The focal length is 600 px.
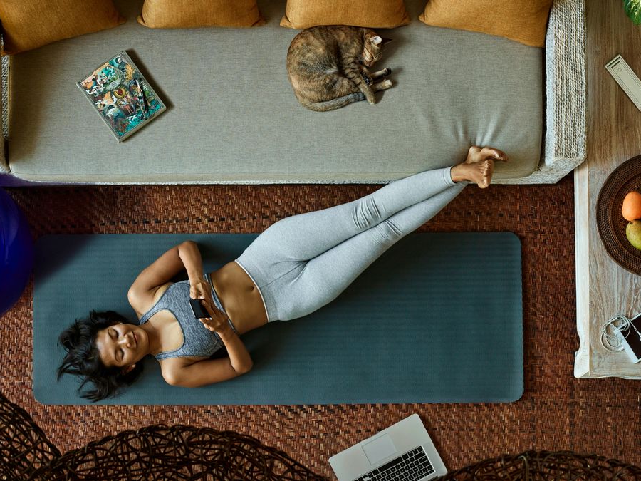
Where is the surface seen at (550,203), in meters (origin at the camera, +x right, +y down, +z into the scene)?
(0.95, -0.15, 2.56)

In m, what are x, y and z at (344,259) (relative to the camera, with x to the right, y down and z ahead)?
(0.08, 0.07, 2.17)

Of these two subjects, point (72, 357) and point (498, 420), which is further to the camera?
point (498, 420)

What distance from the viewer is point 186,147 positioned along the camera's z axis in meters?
2.08

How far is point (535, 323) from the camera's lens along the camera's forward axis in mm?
2532

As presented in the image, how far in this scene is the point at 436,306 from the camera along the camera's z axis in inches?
96.6

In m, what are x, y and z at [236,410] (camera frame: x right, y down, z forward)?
(-0.34, 0.70, 2.45)

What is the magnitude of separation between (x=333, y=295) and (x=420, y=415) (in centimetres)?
68

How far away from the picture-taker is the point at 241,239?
245 cm

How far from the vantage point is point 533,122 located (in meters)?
2.14

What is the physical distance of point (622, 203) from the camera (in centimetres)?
216

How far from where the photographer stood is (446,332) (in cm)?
245

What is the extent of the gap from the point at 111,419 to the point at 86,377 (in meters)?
0.24

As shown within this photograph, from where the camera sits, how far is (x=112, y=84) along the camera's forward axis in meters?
2.08

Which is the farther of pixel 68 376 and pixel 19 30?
pixel 68 376

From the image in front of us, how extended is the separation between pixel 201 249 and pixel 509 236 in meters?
1.25

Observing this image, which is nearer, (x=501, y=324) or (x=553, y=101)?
(x=553, y=101)

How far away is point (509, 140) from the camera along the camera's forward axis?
2.13 metres

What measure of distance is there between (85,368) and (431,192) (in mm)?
1374

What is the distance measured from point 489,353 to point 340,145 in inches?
41.7

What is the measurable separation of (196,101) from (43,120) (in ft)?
1.77
